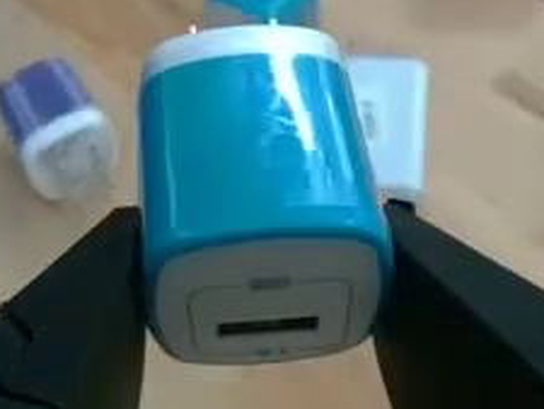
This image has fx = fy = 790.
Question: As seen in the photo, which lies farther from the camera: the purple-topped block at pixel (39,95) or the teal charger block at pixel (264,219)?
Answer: The purple-topped block

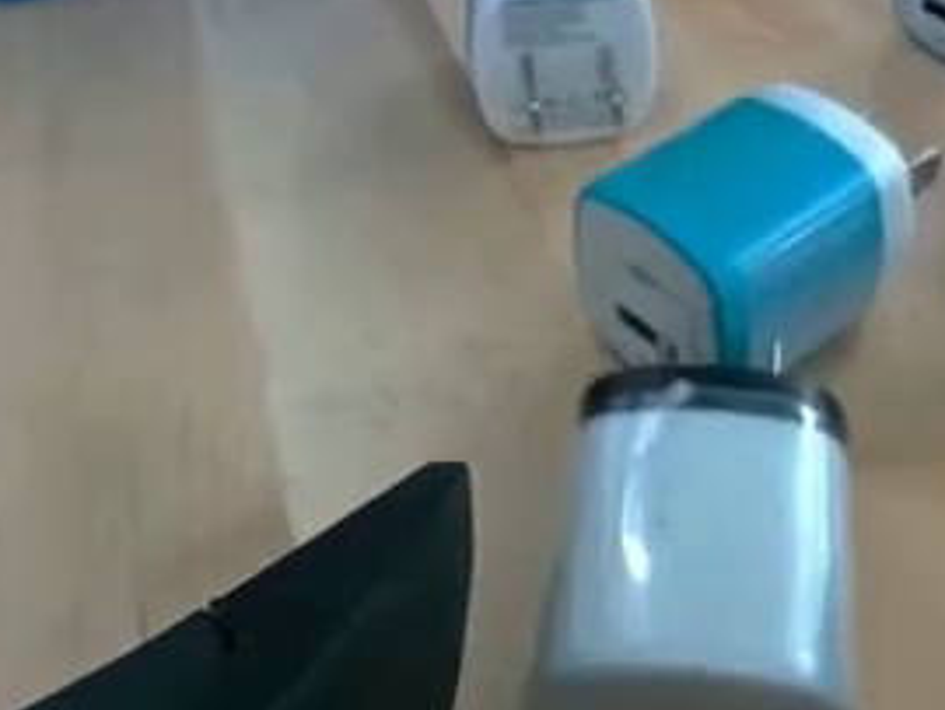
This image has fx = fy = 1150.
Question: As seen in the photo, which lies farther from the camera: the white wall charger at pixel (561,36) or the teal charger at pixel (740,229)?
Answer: The white wall charger

